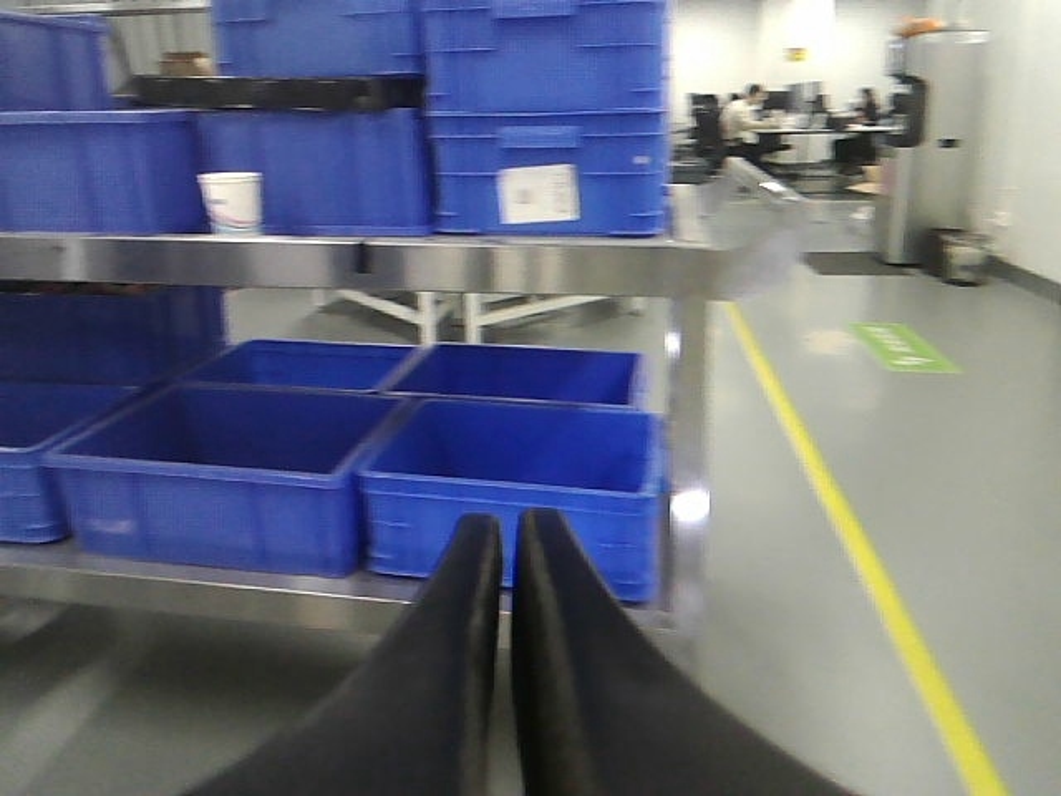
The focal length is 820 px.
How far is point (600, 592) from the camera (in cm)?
9.1
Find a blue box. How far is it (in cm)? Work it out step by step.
Pixel: (216, 476)
Edge pixels: (47, 459), (355, 486)
Apparent span = √((355 − 47)² + (486 − 459)²) = 309 px
True span ≈ 46.4 cm
Depth = focal length × true span / apparent span = 820 × 46.4 / 309 = 123.1 cm
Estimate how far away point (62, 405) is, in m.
1.458
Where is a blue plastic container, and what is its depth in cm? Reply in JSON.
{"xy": [461, 456], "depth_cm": 140.9}
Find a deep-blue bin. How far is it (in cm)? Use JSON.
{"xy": [42, 415], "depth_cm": 145.1}
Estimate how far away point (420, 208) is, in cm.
109.7
